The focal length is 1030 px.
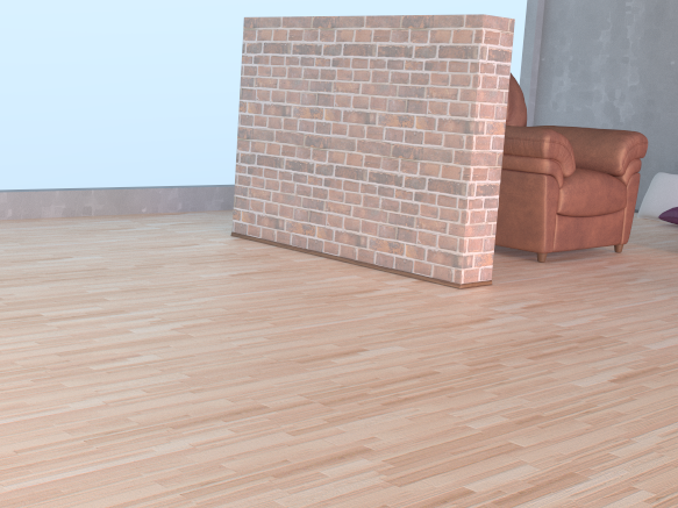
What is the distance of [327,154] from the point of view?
4540 millimetres

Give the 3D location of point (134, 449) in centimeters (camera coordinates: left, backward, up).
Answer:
(41, -207, -39)

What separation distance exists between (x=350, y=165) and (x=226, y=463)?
2552 mm

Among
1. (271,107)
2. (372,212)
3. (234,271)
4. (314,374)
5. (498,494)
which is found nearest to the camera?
(498,494)

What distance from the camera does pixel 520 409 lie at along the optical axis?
254cm

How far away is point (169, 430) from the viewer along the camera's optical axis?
219 centimetres

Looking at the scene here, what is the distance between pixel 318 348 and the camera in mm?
2989

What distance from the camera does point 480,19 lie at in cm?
392

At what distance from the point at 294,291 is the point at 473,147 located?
90cm

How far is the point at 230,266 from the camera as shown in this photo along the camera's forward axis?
420cm

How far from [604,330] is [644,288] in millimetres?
956

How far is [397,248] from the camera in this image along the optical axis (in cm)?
429

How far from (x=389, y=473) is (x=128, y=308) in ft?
4.92

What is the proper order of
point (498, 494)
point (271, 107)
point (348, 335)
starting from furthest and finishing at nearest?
point (271, 107)
point (348, 335)
point (498, 494)

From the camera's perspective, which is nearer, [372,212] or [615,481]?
[615,481]

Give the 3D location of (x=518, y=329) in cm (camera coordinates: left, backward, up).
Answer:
(-58, -343, -25)

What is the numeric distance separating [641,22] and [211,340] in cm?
543

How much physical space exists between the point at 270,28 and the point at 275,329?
6.67 feet

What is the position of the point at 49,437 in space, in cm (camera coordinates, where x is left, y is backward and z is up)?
(59, -209, -38)

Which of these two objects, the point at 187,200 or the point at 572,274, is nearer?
the point at 572,274

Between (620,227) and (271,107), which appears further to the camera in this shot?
(620,227)

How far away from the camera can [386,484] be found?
6.55 feet

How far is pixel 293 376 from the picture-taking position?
106 inches
